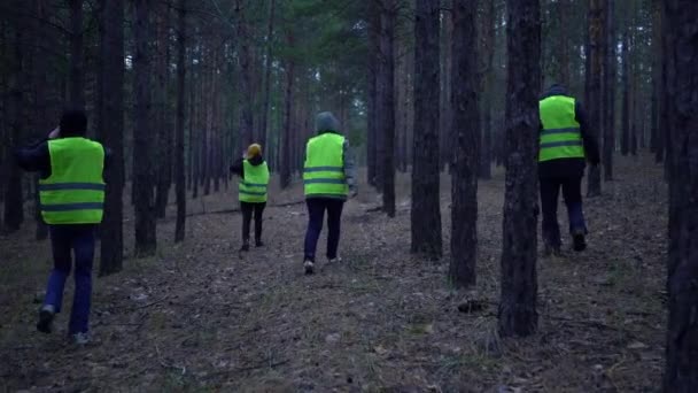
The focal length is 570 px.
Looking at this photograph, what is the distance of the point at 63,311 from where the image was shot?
286 inches

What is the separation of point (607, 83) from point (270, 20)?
551 inches

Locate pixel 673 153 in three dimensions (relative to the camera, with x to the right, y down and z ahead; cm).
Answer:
(167, -22, 294)

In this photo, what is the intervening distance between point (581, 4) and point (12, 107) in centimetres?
2115

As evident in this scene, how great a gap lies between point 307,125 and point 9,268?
34.6 metres

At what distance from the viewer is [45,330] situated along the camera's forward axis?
5.63m

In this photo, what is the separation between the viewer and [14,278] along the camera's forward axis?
10.3 meters

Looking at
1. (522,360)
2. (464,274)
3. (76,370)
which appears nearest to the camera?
(522,360)

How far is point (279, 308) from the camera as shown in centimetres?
644

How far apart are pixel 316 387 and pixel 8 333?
4126 mm

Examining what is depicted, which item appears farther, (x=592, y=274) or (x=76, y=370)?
(x=592, y=274)

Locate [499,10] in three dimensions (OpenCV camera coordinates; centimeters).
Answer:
(595, -731, 2248)

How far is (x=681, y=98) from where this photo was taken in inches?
112

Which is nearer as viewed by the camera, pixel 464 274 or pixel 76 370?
pixel 76 370

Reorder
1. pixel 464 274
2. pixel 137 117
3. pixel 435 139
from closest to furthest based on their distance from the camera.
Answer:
pixel 464 274 < pixel 435 139 < pixel 137 117

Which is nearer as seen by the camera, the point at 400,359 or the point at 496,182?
the point at 400,359

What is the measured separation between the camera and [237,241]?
539 inches

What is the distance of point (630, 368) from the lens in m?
3.86

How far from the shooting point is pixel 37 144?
18.4 feet

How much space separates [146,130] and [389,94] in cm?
643

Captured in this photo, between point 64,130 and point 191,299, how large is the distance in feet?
9.40

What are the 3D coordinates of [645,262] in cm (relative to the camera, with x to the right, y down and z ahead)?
(376, 84, 721)

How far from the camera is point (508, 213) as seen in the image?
172 inches
